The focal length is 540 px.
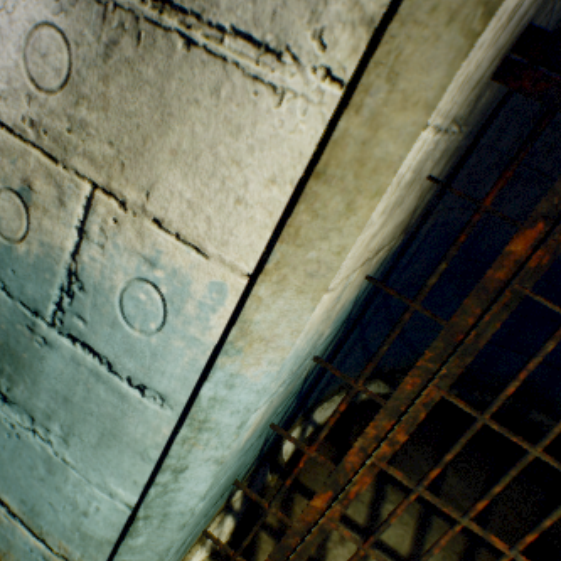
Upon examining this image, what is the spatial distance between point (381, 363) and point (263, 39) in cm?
368

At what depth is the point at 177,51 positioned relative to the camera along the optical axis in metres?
0.93

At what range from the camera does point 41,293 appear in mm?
1140

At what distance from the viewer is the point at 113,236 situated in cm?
104

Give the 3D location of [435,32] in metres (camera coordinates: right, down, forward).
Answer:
(0.21, -0.33, 0.85)

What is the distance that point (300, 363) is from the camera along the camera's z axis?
1457 millimetres

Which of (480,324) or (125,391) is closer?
(125,391)

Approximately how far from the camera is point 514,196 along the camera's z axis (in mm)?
3991

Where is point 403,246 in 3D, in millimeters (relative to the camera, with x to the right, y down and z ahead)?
(504, -122, 2446)

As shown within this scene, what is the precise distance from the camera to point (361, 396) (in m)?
4.21

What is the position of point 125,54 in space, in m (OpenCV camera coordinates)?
(-0.27, -0.38, 0.96)

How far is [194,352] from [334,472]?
90 cm

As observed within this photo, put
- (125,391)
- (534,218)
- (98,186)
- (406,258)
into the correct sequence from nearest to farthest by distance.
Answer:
(98,186), (125,391), (534,218), (406,258)

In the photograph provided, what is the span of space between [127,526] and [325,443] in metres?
2.46

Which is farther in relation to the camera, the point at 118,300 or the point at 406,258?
the point at 406,258

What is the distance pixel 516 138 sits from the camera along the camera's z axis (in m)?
3.40

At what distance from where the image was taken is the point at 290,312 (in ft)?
3.35

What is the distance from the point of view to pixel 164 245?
1009mm

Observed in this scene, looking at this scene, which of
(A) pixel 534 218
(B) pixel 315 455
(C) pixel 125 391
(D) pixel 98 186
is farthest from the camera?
(B) pixel 315 455

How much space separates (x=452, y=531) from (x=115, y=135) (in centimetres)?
143

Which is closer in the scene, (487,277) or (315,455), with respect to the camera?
(487,277)

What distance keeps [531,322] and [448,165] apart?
350cm

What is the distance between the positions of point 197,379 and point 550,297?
4524 millimetres
